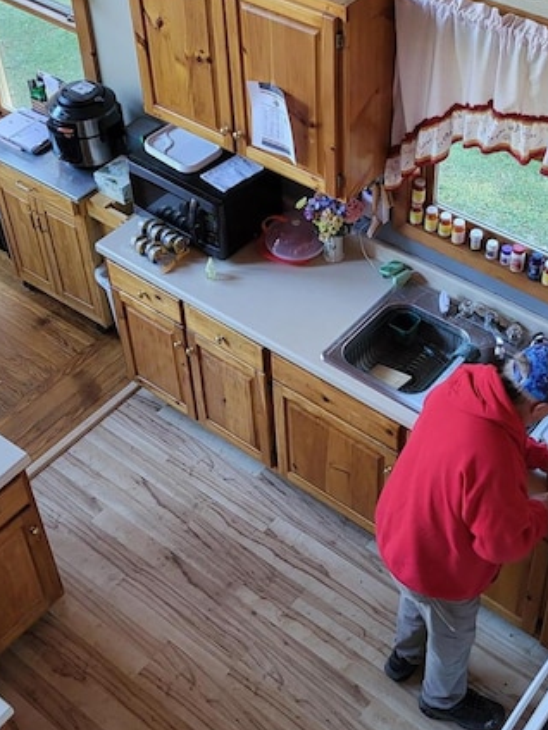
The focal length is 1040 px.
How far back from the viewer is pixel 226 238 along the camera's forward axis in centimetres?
386

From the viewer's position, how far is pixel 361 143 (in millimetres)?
3379

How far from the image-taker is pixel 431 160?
3.49 m

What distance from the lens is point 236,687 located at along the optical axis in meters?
3.64

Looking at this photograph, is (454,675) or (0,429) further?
(0,429)

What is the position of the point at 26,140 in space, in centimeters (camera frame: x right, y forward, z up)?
(-110, 462, 101)

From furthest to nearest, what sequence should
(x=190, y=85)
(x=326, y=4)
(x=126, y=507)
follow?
1. (x=126, y=507)
2. (x=190, y=85)
3. (x=326, y=4)

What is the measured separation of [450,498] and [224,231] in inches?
57.5

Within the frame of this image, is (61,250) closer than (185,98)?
No

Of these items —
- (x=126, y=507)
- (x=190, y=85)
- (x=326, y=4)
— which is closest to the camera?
(x=326, y=4)

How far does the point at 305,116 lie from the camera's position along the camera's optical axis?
3.26 m

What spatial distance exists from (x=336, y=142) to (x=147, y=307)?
1188 millimetres

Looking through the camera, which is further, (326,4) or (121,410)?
(121,410)

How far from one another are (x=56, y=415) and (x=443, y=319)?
179 cm

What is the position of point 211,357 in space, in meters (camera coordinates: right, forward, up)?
(-0.24, 3.97, 0.03)

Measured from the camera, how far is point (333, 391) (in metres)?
3.56

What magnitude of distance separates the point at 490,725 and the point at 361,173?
186 centimetres

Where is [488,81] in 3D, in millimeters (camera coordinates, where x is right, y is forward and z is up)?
(661, 3126, 873)

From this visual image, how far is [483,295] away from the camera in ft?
12.2

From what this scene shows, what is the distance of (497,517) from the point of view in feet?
9.18

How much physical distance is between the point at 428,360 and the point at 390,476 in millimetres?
539

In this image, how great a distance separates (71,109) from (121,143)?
0.29 metres

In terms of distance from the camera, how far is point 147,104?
12.3ft
